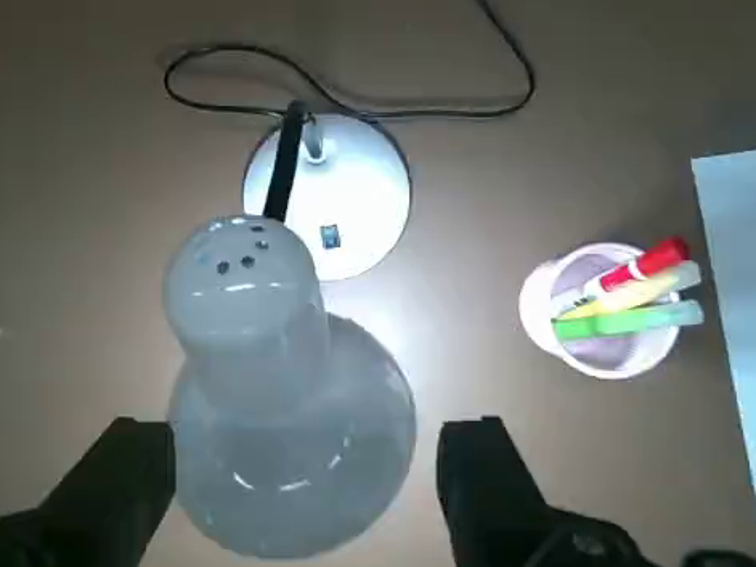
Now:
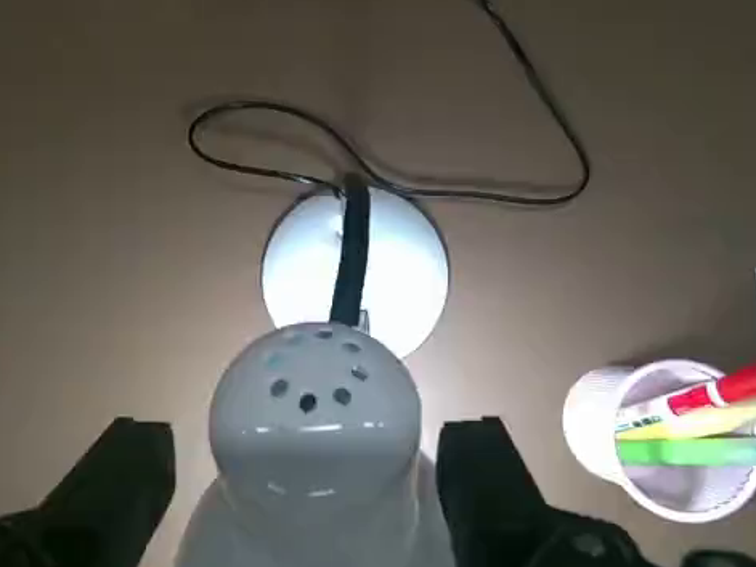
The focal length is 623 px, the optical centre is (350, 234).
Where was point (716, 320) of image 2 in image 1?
[655, 208]
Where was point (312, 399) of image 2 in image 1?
[225, 265]
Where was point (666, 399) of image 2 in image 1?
[599, 278]
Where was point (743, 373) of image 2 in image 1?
[658, 249]
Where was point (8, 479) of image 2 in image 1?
[44, 396]
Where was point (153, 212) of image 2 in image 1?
[141, 155]
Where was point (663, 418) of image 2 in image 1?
[597, 296]
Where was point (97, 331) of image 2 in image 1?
[104, 265]
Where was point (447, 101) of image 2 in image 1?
[399, 27]
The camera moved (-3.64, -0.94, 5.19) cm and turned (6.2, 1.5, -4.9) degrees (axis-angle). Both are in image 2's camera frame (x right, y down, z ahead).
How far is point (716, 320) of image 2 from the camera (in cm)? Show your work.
In image 1: (655, 208)
Lens distortion: small
With the camera's turn undone = (655, 208) rotated by (-6.2, -1.5, 4.9) degrees = (634, 301)
Shift in x = 634 − 716 = -82 px
Pixels from centre = 634 − 350 = 284 px
Depth = (focal length × move right − pixels from centre × move ahead) / shift = (623 × (-3.64) − 284 × 5.19) / (-82) = (-2267.72 − 1473.96) / (-82) = -3741.68 / (-82) = 45.6 cm
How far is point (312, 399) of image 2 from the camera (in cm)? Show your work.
In image 1: (225, 265)
Lens distortion: small
With the camera's turn undone = (225, 265) rotated by (-6.2, -1.5, 4.9) degrees = (201, 322)
Shift in x = 201 − 312 = -111 px
Pixels from centre = 201 − 350 = -149 px
Depth = (focal length × move right − pixels from centre × move ahead) / shift = (623 × (-3.64) − (-149) × 5.19) / (-111) = (-2267.72 − (-773.31)) / (-111) = -1494.41 / (-111) = 13.5 cm
